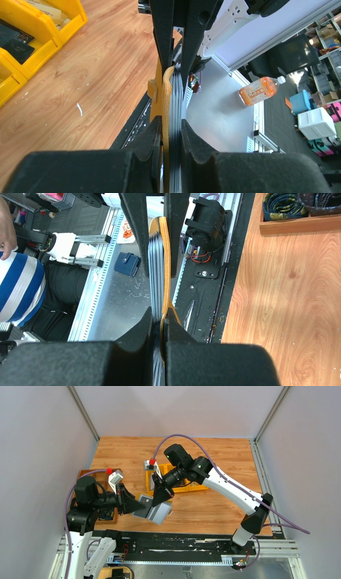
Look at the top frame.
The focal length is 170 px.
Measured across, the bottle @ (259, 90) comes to 3.7in.
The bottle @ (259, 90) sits 31.0in from the camera.
